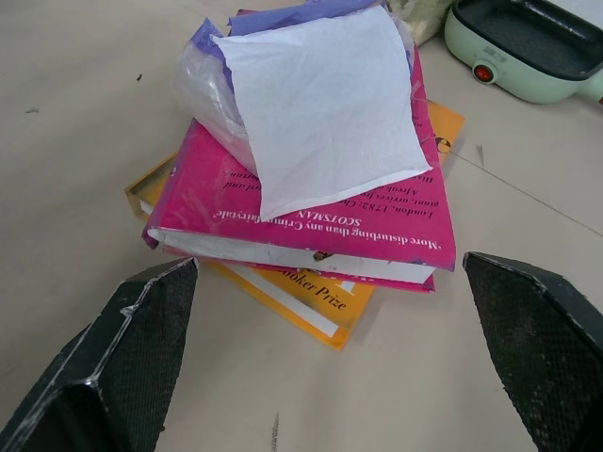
> In three-dimensional space, how far apart are pixel (431,259) and the yellow-orange book at (311,299)? A rough figure will do. Write numbers in words.
seven centimetres
> In three-dimensional space, how far apart are pixel (352,117) and pixel (493,57)? A rough figure will do. Write numbers in words.
twenty-eight centimetres
> In three-dimensional space, how far apart are pixel (122,94) and pixel (96,324)? A rough figure will do. Write numbers in words.
twenty-nine centimetres
> In three-dimensional space, how far apart are pixel (240,408) and pixel (57,235)? A rough figure will do. Write numbers in words.
fifteen centimetres
> Let me know the depth of the yellow-orange book at (311,299). A rough figure will do. Write numbers in words.
twenty-two centimetres
